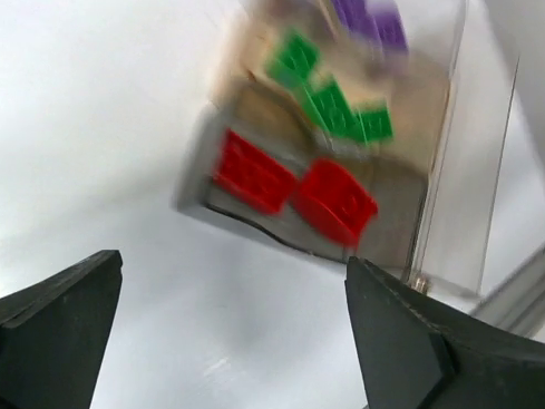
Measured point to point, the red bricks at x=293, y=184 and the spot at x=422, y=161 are 10.2 cm apart.
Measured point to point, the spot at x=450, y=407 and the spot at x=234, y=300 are 25.0 cm apart.
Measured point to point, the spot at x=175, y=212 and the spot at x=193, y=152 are 4.5 cm apart.
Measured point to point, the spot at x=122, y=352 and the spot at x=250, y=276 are 10.3 cm apart.
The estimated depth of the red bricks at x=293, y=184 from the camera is 31.7 cm.
